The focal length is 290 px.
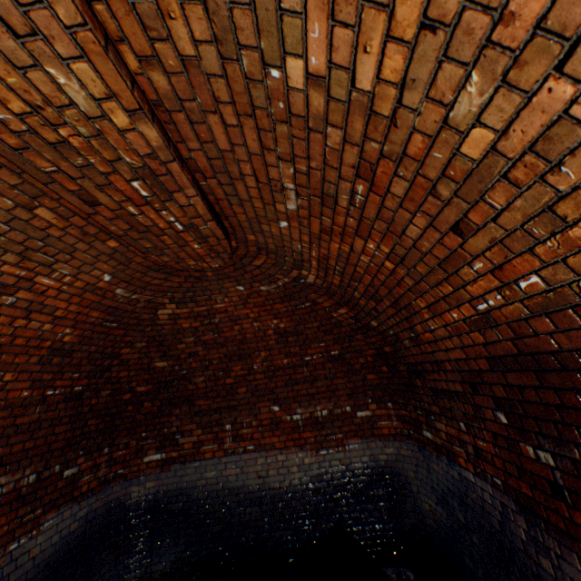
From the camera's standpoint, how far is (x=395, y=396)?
430 cm

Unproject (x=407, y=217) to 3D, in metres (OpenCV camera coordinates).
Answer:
(0.64, -0.40, 1.60)

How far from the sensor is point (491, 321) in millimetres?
1658

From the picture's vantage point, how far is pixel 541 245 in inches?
43.9

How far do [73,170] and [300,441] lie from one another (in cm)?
451

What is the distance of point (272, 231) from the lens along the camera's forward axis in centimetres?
269

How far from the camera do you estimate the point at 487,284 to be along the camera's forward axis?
4.93 feet

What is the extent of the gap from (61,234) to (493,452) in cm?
373

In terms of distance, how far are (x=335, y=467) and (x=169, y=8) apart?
5.25m

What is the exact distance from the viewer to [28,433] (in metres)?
3.15

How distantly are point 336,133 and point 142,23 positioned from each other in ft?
2.85

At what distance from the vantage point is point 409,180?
1364 mm

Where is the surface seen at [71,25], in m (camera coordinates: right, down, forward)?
(-0.77, -0.93, 1.03)

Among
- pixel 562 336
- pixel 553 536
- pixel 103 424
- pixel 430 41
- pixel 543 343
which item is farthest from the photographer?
pixel 103 424

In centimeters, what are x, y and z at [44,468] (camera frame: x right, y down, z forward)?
(-283, 205, 333)

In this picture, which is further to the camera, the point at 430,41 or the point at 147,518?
the point at 147,518

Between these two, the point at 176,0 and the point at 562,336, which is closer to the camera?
the point at 176,0

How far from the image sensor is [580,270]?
1.05 m

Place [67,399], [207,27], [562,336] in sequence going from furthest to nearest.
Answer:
1. [67,399]
2. [562,336]
3. [207,27]

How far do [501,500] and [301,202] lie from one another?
2737mm

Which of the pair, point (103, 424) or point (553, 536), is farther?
point (103, 424)

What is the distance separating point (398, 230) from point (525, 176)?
78cm

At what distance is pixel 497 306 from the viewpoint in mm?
1538
